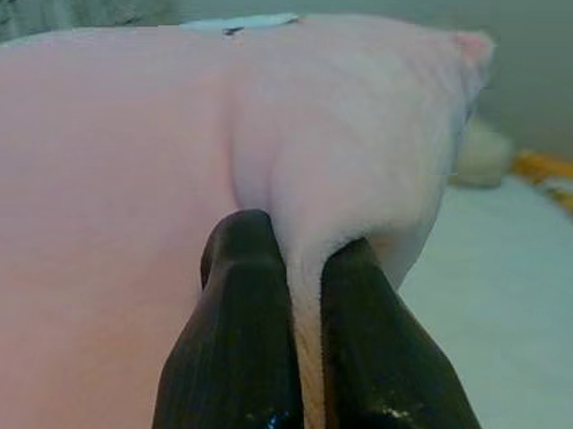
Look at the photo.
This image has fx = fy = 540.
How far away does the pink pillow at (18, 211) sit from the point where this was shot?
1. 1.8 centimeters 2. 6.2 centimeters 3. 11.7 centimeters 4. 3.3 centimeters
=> 3
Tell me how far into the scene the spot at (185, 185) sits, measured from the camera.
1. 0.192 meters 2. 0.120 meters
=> 2
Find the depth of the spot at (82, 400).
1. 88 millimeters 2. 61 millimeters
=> 1
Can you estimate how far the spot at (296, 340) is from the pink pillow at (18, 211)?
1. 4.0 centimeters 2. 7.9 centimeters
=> 2
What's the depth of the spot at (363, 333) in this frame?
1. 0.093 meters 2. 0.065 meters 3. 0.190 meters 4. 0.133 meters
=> 2
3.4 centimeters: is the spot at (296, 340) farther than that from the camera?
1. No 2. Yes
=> 2
